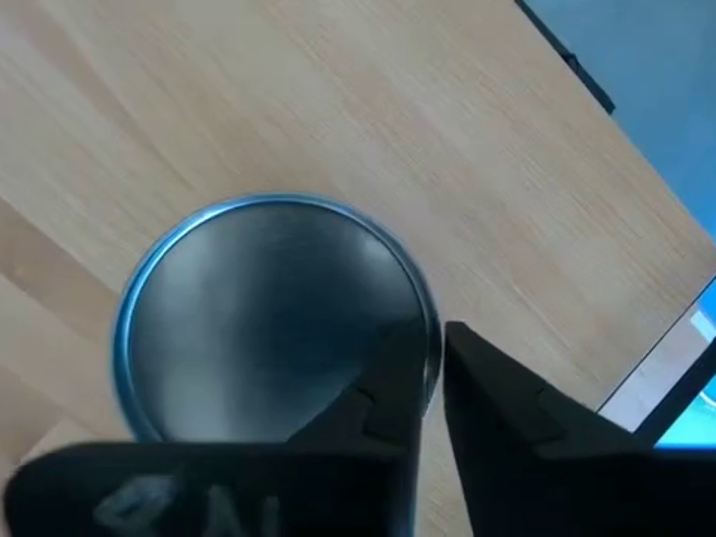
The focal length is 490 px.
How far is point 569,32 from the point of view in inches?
47.39

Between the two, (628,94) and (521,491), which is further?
(628,94)

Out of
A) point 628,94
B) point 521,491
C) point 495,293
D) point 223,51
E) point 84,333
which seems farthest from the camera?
point 628,94

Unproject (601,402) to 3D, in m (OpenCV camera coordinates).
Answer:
(0.114, 0.062, 0.220)

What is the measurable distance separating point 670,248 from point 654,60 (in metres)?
1.326

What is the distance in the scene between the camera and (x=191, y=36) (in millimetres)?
181

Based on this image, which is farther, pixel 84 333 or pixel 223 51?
pixel 84 333

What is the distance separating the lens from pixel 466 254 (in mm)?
204

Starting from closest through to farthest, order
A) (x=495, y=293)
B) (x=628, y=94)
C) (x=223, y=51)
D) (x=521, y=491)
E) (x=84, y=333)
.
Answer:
1. (x=521, y=491)
2. (x=223, y=51)
3. (x=495, y=293)
4. (x=84, y=333)
5. (x=628, y=94)

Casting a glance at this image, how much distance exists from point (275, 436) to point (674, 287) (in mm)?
200

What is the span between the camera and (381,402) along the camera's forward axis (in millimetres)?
68

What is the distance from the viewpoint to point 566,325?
21.3cm

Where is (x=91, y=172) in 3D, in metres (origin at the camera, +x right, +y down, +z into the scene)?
(-0.098, -0.036, 0.182)

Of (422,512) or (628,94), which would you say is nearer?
(422,512)

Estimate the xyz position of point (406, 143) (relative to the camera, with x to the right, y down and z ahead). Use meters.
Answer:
(0.020, -0.051, 0.196)

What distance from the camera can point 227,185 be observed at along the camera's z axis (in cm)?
18.8

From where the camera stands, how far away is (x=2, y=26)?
17.3 cm

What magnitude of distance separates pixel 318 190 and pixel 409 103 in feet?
0.166

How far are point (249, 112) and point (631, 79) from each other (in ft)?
4.503

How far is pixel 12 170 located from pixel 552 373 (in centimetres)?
23.1

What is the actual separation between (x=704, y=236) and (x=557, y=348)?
89mm

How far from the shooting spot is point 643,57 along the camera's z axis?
1.237 metres

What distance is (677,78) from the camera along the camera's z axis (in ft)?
4.122
